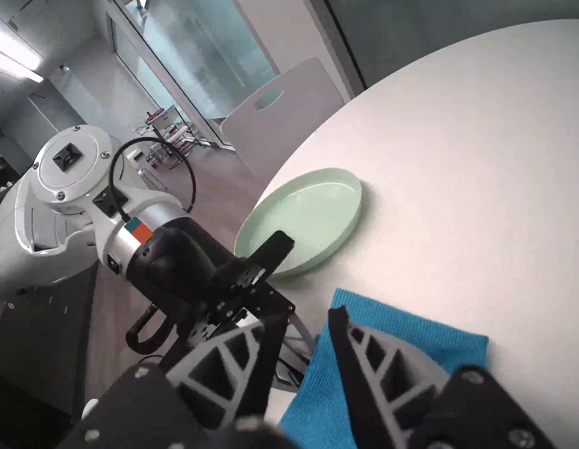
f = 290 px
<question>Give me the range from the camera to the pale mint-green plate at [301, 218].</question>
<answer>approximately 38.6 cm</answer>
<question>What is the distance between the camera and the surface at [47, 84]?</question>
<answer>approximately 451.9 cm</answer>
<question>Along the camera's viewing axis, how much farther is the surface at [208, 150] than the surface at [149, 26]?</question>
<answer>approximately 161.7 cm</answer>
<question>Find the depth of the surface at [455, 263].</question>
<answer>approximately 21.9 cm</answer>
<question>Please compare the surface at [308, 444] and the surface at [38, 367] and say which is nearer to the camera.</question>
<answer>the surface at [308, 444]</answer>
